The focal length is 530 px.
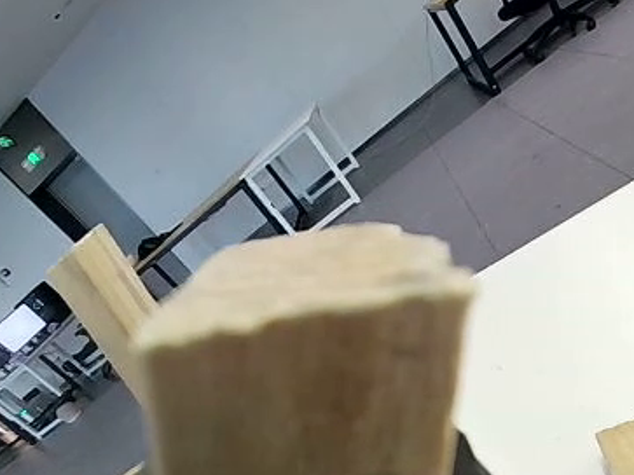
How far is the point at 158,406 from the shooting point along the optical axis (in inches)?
1.92

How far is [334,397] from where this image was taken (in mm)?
48

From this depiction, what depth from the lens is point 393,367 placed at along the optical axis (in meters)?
0.048

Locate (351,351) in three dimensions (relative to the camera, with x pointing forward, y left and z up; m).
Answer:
(0.048, -0.003, -0.011)

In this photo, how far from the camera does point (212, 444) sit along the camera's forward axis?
0.049 meters

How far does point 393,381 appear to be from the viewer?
4.8cm

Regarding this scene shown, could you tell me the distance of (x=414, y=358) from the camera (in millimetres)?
48

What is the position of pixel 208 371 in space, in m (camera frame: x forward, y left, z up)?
(0.048, 0.010, -0.012)

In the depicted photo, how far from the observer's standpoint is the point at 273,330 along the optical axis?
0.048 m

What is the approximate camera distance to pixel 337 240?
0.069m

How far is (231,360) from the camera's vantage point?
0.157 feet
